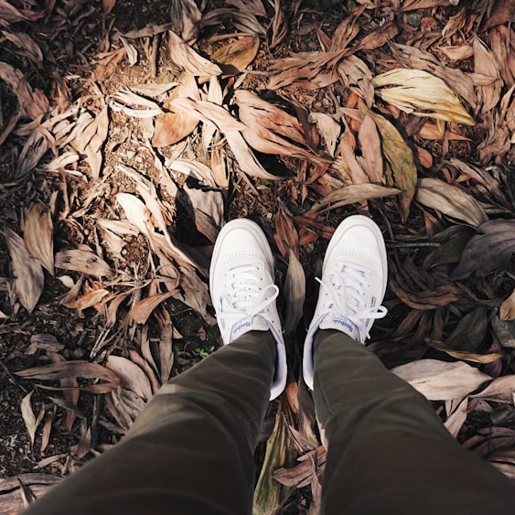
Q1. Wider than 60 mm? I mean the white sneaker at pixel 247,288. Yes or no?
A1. yes

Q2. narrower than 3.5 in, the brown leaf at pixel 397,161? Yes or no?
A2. yes

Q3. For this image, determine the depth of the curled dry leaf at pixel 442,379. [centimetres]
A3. 84.0

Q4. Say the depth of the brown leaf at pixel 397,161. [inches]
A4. 34.0

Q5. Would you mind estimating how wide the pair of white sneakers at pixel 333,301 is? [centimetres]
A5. 27.8

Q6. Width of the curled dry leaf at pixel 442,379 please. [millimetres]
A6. 60

